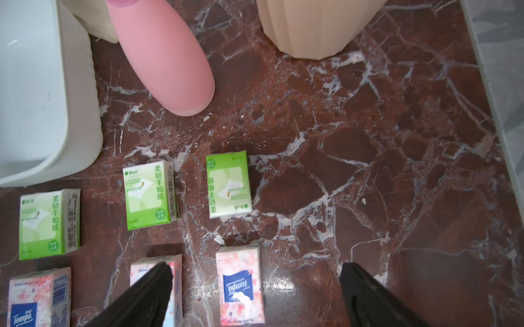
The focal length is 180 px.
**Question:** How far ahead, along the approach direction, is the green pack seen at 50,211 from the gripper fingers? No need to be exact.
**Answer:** The green pack seen at 50,211 is 0.11 m ahead.

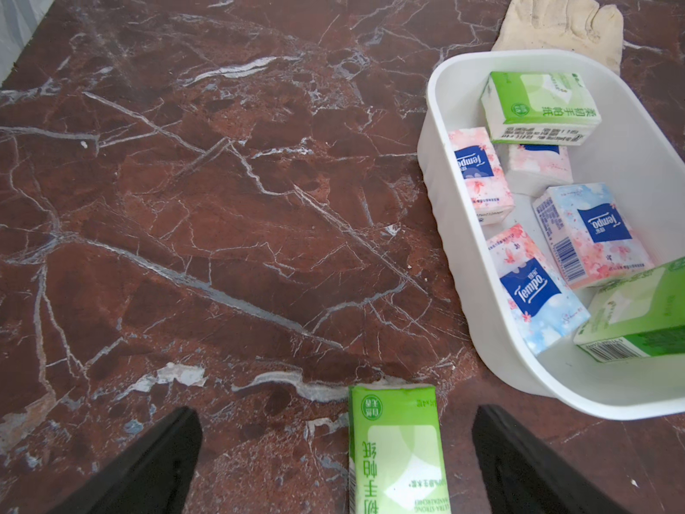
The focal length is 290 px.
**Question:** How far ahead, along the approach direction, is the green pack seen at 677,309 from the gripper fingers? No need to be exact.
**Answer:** The green pack seen at 677,309 is 0.06 m ahead.

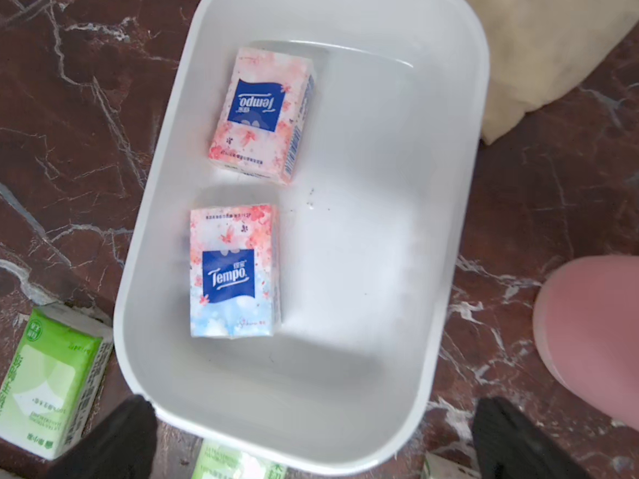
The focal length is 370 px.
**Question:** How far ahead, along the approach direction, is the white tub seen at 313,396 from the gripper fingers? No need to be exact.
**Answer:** The white tub seen at 313,396 is 0.09 m ahead.

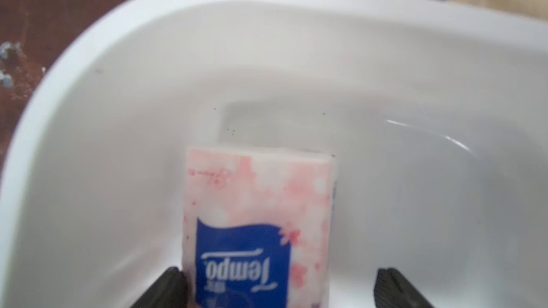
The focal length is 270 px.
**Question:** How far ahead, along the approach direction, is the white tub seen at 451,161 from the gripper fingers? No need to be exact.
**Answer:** The white tub seen at 451,161 is 0.03 m ahead.

